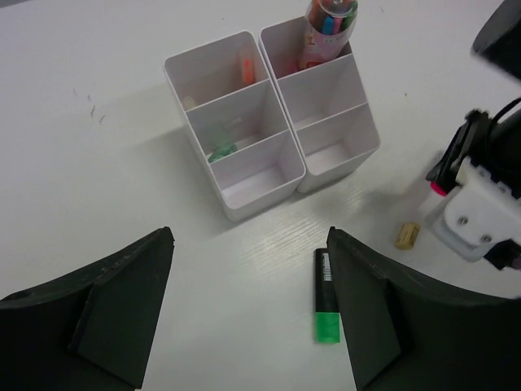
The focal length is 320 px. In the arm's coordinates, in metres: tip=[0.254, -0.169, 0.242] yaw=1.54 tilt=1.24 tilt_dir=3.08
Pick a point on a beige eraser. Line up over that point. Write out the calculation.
Beige eraser: at (406, 235)
Where the gripper would land: (240, 284)
Gap right in the image ≈ 0.200 m
Gap up in the image ≈ 0.055 m
Image right, in the arm's axes = (cos(yaw), sin(yaw)) = (cos(1.54), sin(1.54)) = (0.031, 1.000)
Image up, in the arm's axes = (-sin(yaw), cos(yaw)) = (-1.000, 0.031)
Move = gap right × image right + gap up × image up = 0.200 × (0.031, 1.000) + 0.055 × (-1.000, 0.031) = (-0.049, 0.202) m
Target = tip + move = (0.254, -0.169) + (-0.049, 0.202) = (0.205, 0.033) m
Length of the move = √((-0.049)² + 0.202²) = 0.208 m
Lined up to begin with (within 0.02 m)? 0.208 ≥ 0.02, so no
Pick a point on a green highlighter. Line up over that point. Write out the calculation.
Green highlighter: at (325, 300)
Where the gripper would land: (240, 284)
Gap right in the image ≈ 0.096 m
Gap up in the image ≈ -0.019 m
Image right, in the arm's axes = (cos(yaw), sin(yaw)) = (cos(1.54), sin(1.54)) = (0.031, 1.000)
Image up, in the arm's axes = (-sin(yaw), cos(yaw)) = (-1.000, 0.031)
Move = gap right × image right + gap up × image up = 0.096 × (0.031, 1.000) + (-0.019) × (-1.000, 0.031) = (0.022, 0.095) m
Target = tip + move = (0.254, -0.169) + (0.022, 0.095) = (0.276, -0.074) m
Length of the move = √(0.022² + 0.095²) = 0.098 m
Lined up to begin with (within 0.02 m)? 0.098 ≥ 0.02, so no
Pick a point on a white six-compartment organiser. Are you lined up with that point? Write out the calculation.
White six-compartment organiser: at (269, 122)
Where the gripper would land: (240, 284)
Gap right in the image ≈ 0.030 m
Gap up in the image ≈ 0.181 m
Image right, in the arm's axes = (cos(yaw), sin(yaw)) = (cos(1.54), sin(1.54)) = (0.031, 1.000)
Image up, in the arm's axes = (-sin(yaw), cos(yaw)) = (-1.000, 0.031)
Move = gap right × image right + gap up × image up = 0.030 × (0.031, 1.000) + 0.181 × (-1.000, 0.031) = (-0.180, 0.036) m
Target = tip + move = (0.254, -0.169) + (-0.180, 0.036) = (0.074, -0.133) m
Length of the move = √((-0.180)² + 0.036²) = 0.184 m
Lined up (within 0.02 m)? 0.184 ≥ 0.02, so no
